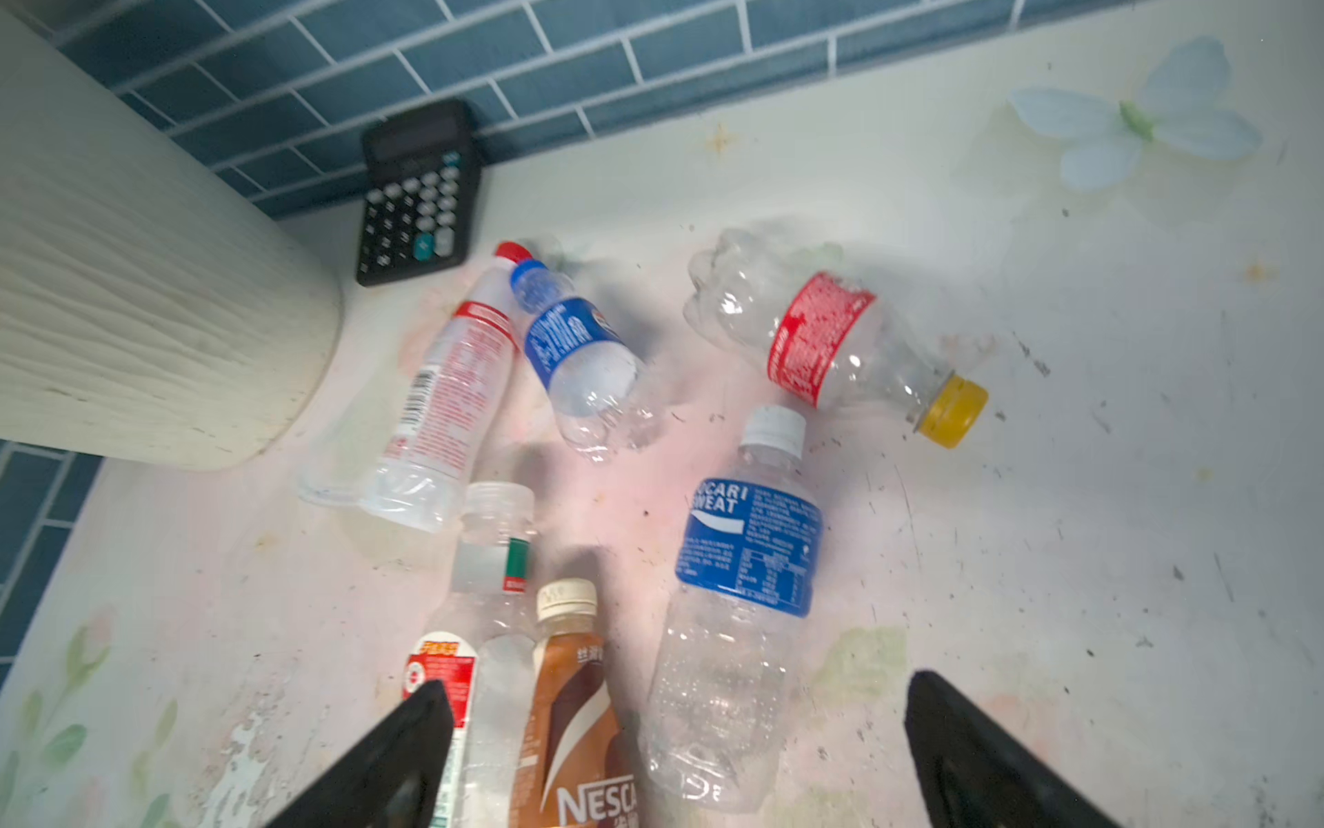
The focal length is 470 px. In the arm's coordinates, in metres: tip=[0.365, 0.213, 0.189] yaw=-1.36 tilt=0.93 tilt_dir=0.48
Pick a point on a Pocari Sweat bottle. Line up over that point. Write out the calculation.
Pocari Sweat bottle: at (724, 674)
Where the gripper would land: (768, 674)
Gap right in the image ≈ -0.018 m
Gap up in the image ≈ 0.001 m
Image right, in the arm's axes = (cos(yaw), sin(yaw)) = (cos(-1.36), sin(-1.36)) = (0.209, -0.978)
Image up, in the arm's axes = (-sin(yaw), cos(yaw)) = (0.978, 0.209)
Move = gap right · image right + gap up · image up = -0.018 · (0.209, -0.978) + 0.001 · (0.978, 0.209) = (-0.003, 0.018) m
Target = tip + move = (0.365, 0.213) + (-0.003, 0.018) = (0.362, 0.231) m
Length of the move = √((-0.003)² + 0.018²) = 0.018 m
Lined up already (within 0.02 m)? 0.018 < 0.02, so yes
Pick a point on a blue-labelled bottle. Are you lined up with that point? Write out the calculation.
Blue-labelled bottle: at (590, 372)
Where the gripper would land: (768, 674)
Gap right in the image ≈ -0.079 m
Gap up in the image ≈ 0.141 m
Image right, in the arm's axes = (cos(yaw), sin(yaw)) = (cos(-1.36), sin(-1.36)) = (0.209, -0.978)
Image up, in the arm's axes = (-sin(yaw), cos(yaw)) = (0.978, 0.209)
Move = gap right · image right + gap up · image up = -0.079 · (0.209, -0.978) + 0.141 · (0.978, 0.209) = (0.121, 0.107) m
Target = tip + move = (0.365, 0.213) + (0.121, 0.107) = (0.486, 0.320) m
Length of the move = √(0.121² + 0.107²) = 0.162 m
Lined up (within 0.02 m)? 0.162 ≥ 0.02, so no
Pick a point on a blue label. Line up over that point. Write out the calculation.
Blue label: at (751, 530)
Where the gripper would land: (768, 674)
Gap right in the image ≈ 0.002 m
Gap up in the image ≈ 0.053 m
Image right, in the arm's axes = (cos(yaw), sin(yaw)) = (cos(-1.36), sin(-1.36)) = (0.209, -0.978)
Image up, in the arm's axes = (-sin(yaw), cos(yaw)) = (0.978, 0.209)
Move = gap right · image right + gap up · image up = 0.002 · (0.209, -0.978) + 0.053 · (0.978, 0.209) = (0.052, 0.009) m
Target = tip + move = (0.365, 0.213) + (0.052, 0.009) = (0.417, 0.222) m
Length of the move = √(0.052² + 0.009²) = 0.053 m
Lined up already (within 0.02 m)? 0.053 ≥ 0.02, so no
